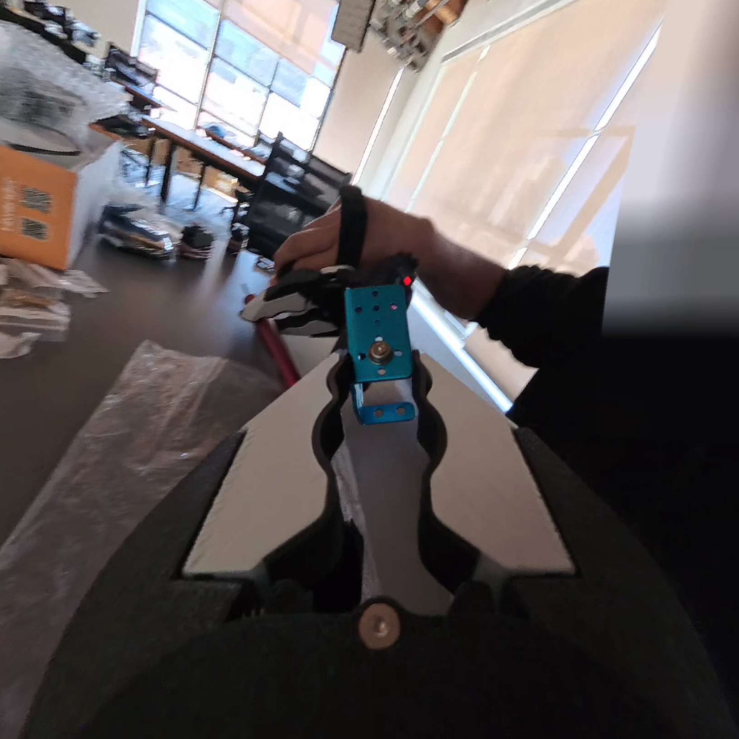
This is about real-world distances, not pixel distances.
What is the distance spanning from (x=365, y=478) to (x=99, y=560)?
0.17 m

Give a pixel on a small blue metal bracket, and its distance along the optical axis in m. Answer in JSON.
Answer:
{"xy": [376, 330], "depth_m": 0.145}

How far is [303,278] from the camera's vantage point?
0.33m

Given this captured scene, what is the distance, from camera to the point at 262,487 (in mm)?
77

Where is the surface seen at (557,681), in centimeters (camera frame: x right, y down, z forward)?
(2.4, 3.9, 4.3)

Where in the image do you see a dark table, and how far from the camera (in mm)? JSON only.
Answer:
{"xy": [146, 302], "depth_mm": 375}

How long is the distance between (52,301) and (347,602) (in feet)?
1.03

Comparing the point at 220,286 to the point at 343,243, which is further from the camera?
the point at 220,286

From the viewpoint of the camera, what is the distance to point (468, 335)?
2.67 m

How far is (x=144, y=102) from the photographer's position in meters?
3.18

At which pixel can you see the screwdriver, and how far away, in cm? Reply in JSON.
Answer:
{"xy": [277, 344], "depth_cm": 39.2}

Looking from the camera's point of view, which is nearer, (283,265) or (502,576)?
(502,576)

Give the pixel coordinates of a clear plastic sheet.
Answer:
(137, 448)

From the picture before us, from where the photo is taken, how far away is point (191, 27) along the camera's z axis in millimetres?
4808

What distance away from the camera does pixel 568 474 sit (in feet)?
0.26

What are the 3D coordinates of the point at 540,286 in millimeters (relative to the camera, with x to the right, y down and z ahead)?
(195, -93, 414)

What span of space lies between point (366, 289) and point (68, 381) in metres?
0.22

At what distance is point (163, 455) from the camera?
0.742ft

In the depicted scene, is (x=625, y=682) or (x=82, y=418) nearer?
(x=625, y=682)

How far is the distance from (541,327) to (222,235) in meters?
3.33

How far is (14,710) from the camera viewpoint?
0.384 ft
